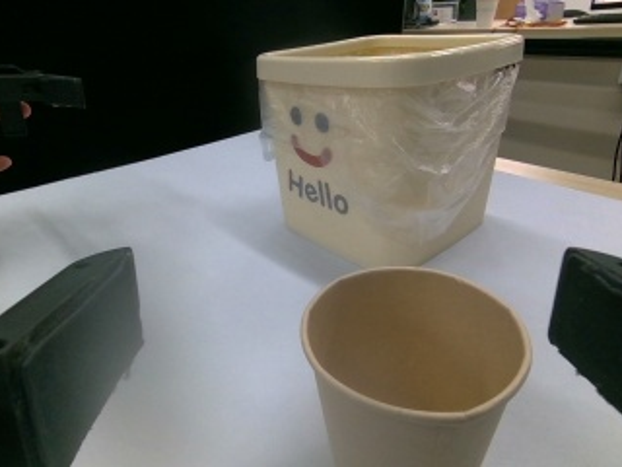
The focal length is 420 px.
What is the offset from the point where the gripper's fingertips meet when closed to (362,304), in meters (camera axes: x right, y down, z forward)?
(0.014, 0.023, 0.063)

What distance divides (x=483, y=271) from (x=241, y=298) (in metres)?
0.17

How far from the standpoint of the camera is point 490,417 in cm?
11.4

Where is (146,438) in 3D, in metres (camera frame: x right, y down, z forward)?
(-0.078, 0.097, 0.197)

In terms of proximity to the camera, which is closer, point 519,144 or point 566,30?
point 566,30

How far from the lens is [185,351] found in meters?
0.25

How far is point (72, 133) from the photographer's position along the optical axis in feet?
2.93

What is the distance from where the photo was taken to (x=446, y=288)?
0.545ft

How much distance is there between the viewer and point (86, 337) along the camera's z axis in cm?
6.6

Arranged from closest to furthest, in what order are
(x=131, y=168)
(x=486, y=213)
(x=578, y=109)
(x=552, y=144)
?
(x=486, y=213) < (x=131, y=168) < (x=578, y=109) < (x=552, y=144)

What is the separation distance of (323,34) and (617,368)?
1222 millimetres

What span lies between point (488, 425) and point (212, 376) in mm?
154

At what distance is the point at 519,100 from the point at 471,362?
5.222 ft

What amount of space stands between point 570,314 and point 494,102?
244mm

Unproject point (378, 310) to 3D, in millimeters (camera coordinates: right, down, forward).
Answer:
(28, 32, 178)

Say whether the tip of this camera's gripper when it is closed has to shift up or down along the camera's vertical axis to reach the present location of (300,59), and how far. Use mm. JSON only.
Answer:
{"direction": "up", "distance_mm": 122}

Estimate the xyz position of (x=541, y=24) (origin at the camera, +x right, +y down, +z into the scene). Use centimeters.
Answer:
(79.8, -72.6, 146.7)

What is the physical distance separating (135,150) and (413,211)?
0.88 meters

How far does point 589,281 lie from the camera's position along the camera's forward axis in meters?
0.08

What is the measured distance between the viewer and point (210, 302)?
28.9 cm

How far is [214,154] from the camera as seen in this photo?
1.960 feet

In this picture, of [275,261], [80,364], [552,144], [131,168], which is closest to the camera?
[80,364]

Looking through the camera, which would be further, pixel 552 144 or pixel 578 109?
pixel 552 144

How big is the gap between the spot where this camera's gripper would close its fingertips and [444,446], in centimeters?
6.0

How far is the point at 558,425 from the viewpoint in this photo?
19.0 centimetres

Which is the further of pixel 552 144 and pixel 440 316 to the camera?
pixel 552 144

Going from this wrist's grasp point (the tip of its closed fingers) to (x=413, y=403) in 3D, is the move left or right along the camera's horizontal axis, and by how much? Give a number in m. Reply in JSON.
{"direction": "right", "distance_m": 0.040}
